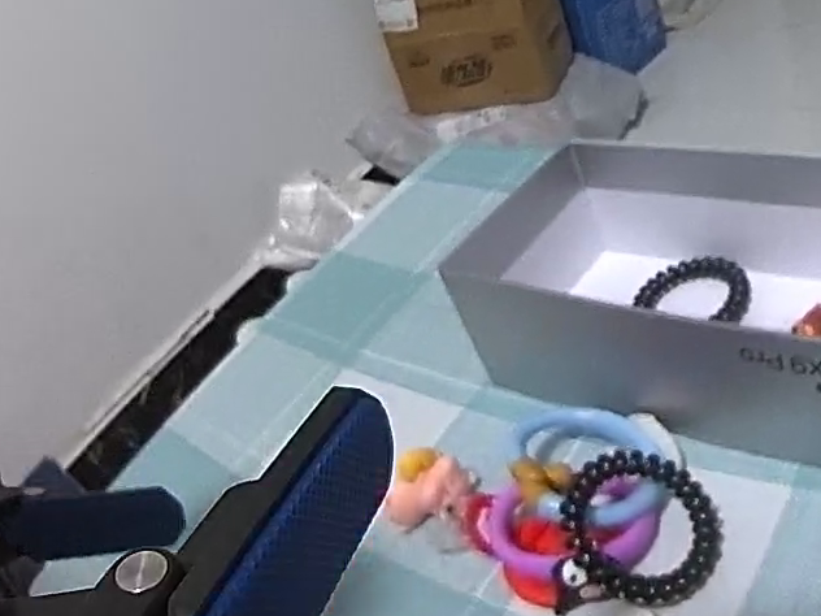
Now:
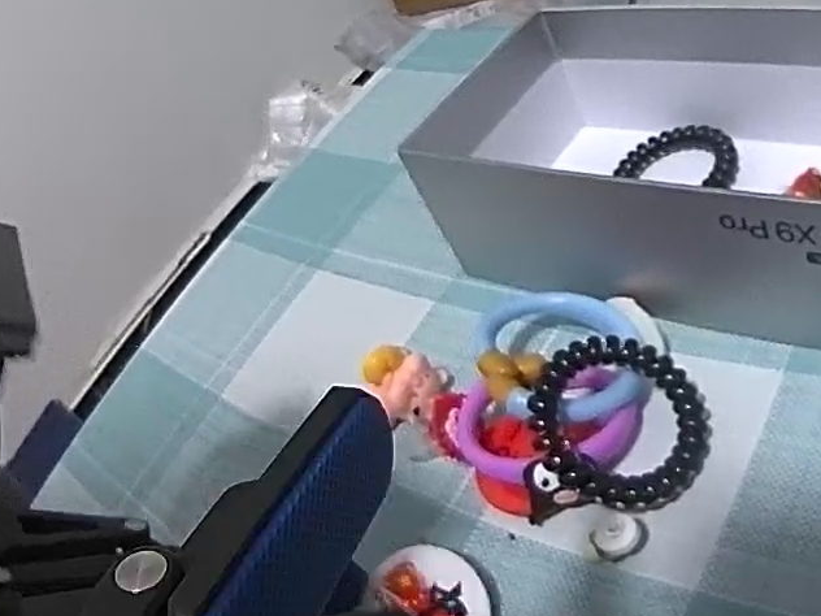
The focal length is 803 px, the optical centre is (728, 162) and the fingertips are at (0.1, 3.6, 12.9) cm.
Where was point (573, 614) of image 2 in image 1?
out of view
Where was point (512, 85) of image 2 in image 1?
[541, 211]
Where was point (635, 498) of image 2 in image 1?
[654, 595]
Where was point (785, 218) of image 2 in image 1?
[798, 354]
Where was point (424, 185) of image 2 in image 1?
[461, 302]
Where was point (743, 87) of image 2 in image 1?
[757, 225]
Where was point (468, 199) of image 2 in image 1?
[500, 317]
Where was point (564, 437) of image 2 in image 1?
[592, 538]
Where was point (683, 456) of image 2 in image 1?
[698, 560]
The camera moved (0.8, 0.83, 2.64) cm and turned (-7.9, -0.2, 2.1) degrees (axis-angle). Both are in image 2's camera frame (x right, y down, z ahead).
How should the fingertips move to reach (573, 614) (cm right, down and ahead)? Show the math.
Match in image 1: out of view, so can't triangulate
Depth ≈ 18.7 cm
Right of the camera ≈ -4.1 cm
Down from the camera ≈ 12.0 cm
From the fingertips = (right, down, depth) - fingertips = (-4.1, 12.0, 18.7) - (0.1, 3.6, 12.9) = (-4.2, 8.4, 5.8) cm
Between the fingers? no
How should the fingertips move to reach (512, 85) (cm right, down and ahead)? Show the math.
Match in image 1: (541, 211)
Lens distortion: too large to triangulate
Depth ≈ 32.0 cm
Right of the camera ≈ -8.8 cm
Down from the camera ≈ -3.2 cm
From the fingertips = (right, down, depth) - fingertips = (-8.8, -3.2, 32.0) - (0.1, 3.6, 12.9) = (-8.9, -6.8, 19.1) cm
Between the fingers? no
